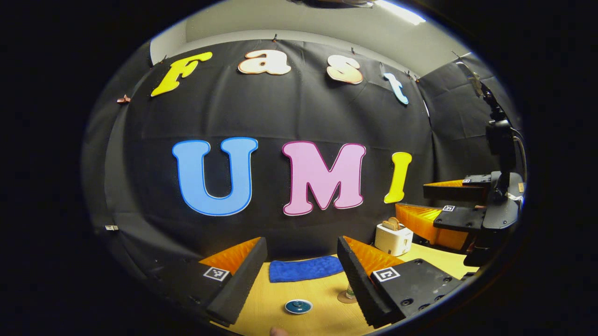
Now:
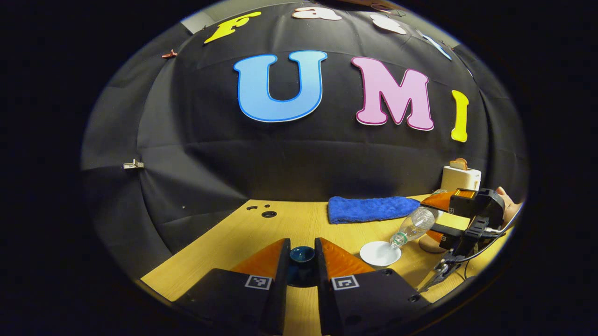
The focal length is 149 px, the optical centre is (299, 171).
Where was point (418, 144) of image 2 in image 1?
[346, 217]
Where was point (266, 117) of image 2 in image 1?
[205, 211]
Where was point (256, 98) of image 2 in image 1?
[195, 192]
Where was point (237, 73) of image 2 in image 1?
[175, 160]
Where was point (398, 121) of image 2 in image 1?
[324, 207]
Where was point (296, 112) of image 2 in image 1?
[230, 209]
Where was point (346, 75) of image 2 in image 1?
[275, 169]
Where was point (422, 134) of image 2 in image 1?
[350, 209]
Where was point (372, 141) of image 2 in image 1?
[297, 225]
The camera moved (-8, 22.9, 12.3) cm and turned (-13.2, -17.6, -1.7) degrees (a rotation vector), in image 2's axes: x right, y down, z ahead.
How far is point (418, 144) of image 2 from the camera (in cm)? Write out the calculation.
Match in image 1: (346, 217)
Lens distortion: too large to triangulate
Depth by eye ≈ 42.9 cm
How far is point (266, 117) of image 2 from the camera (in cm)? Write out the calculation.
Match in image 1: (205, 211)
Lens distortion: too large to triangulate
Depth by eye ≈ 43.1 cm
